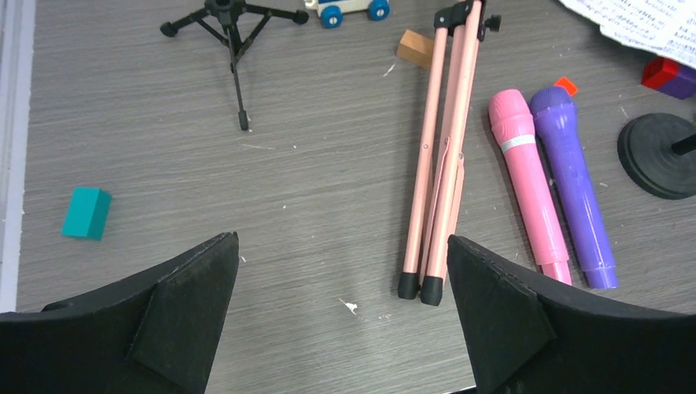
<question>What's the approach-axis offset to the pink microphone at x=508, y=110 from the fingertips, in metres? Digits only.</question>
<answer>0.250</answer>
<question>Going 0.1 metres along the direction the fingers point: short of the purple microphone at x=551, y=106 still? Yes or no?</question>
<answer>Yes.</answer>
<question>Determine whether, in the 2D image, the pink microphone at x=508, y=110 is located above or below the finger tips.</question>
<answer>Above.</answer>
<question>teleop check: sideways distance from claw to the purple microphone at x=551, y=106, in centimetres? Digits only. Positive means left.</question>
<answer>-23.6</answer>
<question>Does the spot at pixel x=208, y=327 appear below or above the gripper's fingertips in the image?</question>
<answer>Below.</answer>
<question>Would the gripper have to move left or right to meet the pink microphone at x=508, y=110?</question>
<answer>right</answer>
